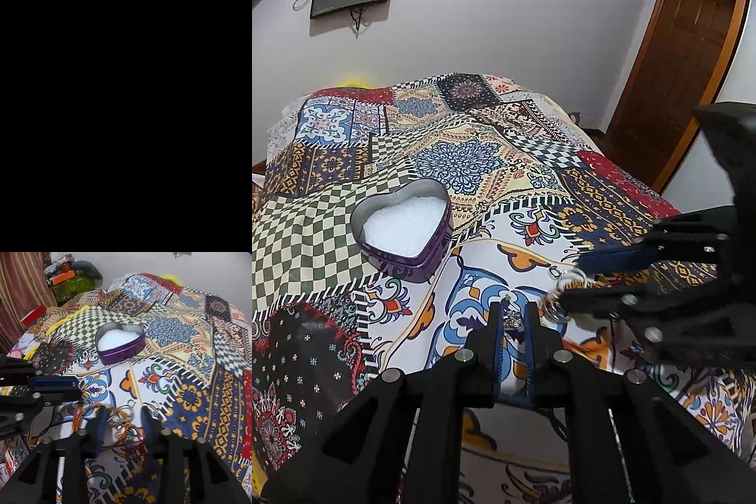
Query: Q: distance between the wooden door near (x=674, y=78) and the purple heart-shaped tin near (x=406, y=236)?
Result: 81.6 inches
Query: whether the purple heart-shaped tin near (x=406, y=236) is farther from the viewer than the patchwork bedspread near (x=475, y=163)
Write 1 for yes and 0 for no.
Result: 0
Query: I'm wondering how far point (x=561, y=269) is from point (x=402, y=378).
Result: 5.6 inches
Query: Camera distance of the wooden door near (x=674, y=78)?
Result: 42.4 inches
Query: From the camera's viewpoint, is point (x=402, y=154) closer in than point (x=709, y=336)? Write 1 for yes and 0 for no.
Result: 0
Query: depth of point (x=561, y=269)
Result: 7.1 inches
Query: Which would the camera see as farther away: point (x=333, y=303) or point (x=578, y=433)?
Result: point (x=333, y=303)
